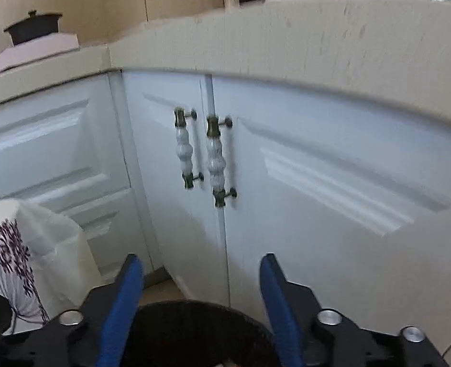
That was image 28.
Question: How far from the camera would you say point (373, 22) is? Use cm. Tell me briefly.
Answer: I'd estimate 12.7 cm.

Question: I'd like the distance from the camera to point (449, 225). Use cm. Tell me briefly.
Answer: Estimated at 15.3 cm.

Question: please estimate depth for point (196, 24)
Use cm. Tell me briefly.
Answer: Roughly 26.7 cm from the viewpoint.

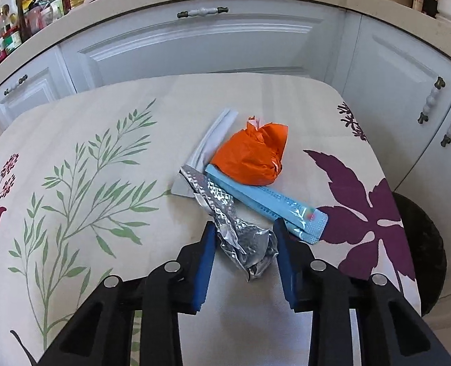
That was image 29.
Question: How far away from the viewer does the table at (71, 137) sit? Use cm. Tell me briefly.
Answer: Depth: 21.2 cm.

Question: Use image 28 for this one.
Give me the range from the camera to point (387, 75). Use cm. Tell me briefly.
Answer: Its depth is about 13.5 cm.

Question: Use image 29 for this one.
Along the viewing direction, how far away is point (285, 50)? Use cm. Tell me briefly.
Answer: Around 48.6 cm.

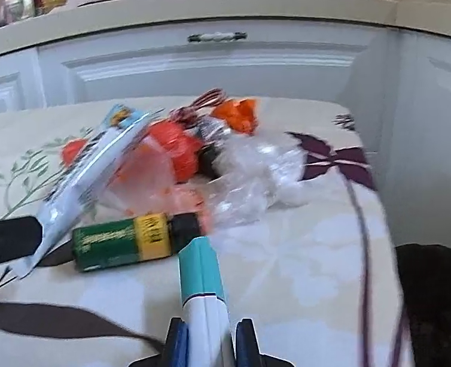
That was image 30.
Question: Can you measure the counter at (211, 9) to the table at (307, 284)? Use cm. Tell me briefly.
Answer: Just about 66.7 cm.

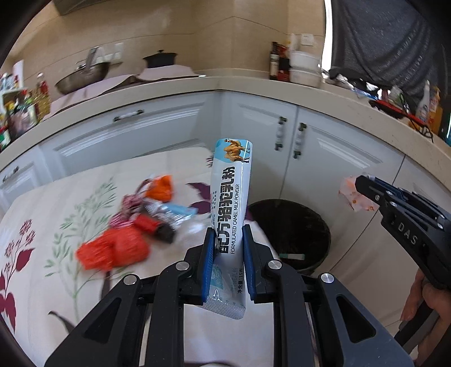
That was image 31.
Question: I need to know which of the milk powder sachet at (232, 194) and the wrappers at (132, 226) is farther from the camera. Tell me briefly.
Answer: The more distant is the wrappers.

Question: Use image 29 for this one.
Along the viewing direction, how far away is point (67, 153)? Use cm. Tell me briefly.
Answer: That's 19.3 cm.

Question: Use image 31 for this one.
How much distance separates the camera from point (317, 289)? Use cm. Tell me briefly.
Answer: Somewhere near 6.1 cm.

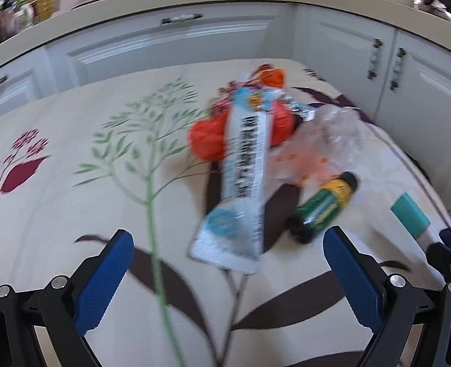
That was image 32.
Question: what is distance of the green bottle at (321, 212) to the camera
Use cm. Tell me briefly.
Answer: Estimated at 14.2 cm.

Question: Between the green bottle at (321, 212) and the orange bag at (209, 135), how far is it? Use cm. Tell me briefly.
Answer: About 10.1 cm.

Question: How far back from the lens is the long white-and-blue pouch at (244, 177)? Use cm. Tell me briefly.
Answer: 15.0 cm, roughly.

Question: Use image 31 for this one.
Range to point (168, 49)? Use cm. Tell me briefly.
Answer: Depth: 84.2 cm.

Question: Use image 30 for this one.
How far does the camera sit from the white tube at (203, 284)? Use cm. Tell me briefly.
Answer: Roughly 13.1 cm from the viewpoint.

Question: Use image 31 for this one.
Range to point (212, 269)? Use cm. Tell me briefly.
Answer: About 10.6 cm.

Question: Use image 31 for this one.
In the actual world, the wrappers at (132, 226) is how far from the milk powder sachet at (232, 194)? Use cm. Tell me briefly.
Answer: Estimated: 13.7 cm.

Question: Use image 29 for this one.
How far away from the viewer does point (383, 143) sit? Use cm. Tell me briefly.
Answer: Roughly 43.4 cm from the viewpoint.

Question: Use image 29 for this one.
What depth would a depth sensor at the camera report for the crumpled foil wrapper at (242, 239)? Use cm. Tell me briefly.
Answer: It's roughly 11.0 cm from the lens.

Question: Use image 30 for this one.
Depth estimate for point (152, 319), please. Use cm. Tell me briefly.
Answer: Estimated at 15.6 cm.

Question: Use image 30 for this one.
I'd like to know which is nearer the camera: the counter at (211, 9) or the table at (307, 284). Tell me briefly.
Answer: Going with the table.

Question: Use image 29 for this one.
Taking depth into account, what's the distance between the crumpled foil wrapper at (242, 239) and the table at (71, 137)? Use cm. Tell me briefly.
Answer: I'd say 25.0 cm.

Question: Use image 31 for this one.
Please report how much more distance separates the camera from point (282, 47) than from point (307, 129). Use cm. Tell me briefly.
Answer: Roughly 22.5 cm farther from the camera.

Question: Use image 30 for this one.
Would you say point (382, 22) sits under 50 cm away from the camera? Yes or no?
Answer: no

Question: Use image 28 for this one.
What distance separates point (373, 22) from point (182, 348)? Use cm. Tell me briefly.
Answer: ~45.8 cm

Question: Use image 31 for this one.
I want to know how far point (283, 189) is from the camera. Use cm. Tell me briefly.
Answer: Somewhere near 63.8 cm.

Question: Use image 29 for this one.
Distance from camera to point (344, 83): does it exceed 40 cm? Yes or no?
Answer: yes

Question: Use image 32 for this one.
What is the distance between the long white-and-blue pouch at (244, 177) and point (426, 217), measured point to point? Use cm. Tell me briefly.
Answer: I'd say 13.3 cm.

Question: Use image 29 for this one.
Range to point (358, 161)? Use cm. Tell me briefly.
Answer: 15.8 cm.

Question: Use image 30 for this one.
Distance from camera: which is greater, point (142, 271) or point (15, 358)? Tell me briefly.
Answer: Probably point (142, 271).

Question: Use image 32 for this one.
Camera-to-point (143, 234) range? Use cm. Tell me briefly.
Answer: Point (143, 234) sits about 16.1 cm away.

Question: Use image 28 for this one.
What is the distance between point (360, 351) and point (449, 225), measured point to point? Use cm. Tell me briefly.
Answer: I'd say 14.5 cm.

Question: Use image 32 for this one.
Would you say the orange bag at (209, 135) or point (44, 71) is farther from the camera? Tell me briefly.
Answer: I'd go with point (44, 71).

